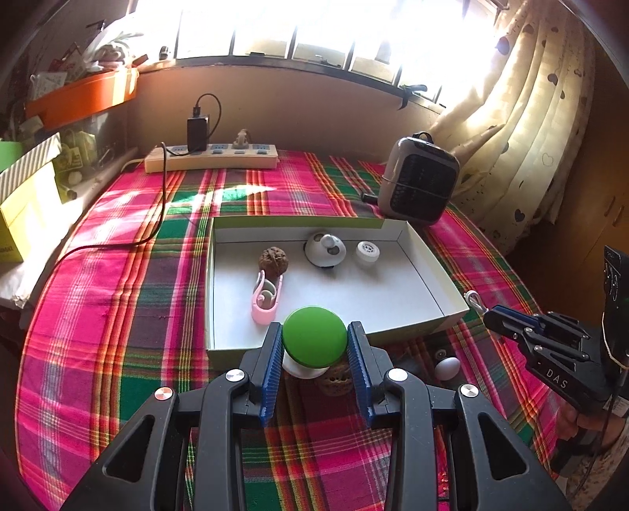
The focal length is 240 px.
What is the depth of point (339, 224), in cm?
27.9
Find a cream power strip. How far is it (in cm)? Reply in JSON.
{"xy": [219, 155], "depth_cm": 37.2}
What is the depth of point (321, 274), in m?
0.249
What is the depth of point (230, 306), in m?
0.198
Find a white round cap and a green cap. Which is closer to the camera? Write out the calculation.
White round cap: pixel (368, 250), depth: about 26.4 cm
Green cap: pixel (313, 332), depth: about 11.4 cm
Depths: 11.4 < 26.4
Closer to the camera: green cap
